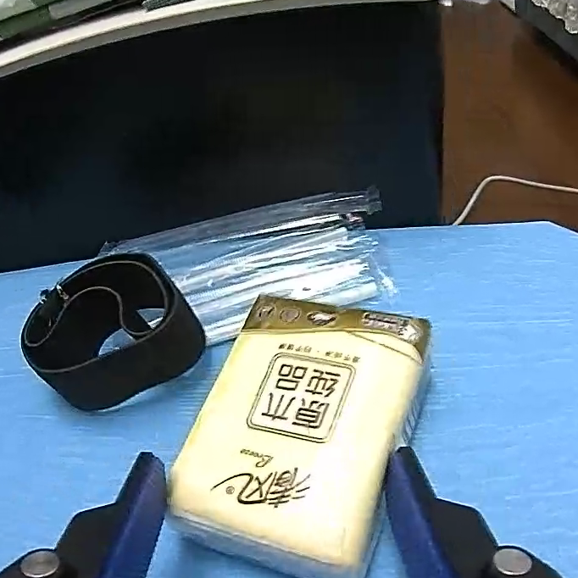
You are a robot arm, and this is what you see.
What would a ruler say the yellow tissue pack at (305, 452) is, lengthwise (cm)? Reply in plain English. In real life, the yellow tissue pack at (305, 452) is about 7.1 cm long.
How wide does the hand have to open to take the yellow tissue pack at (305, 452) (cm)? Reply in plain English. In reality, the yellow tissue pack at (305, 452) is 4.9 cm wide.
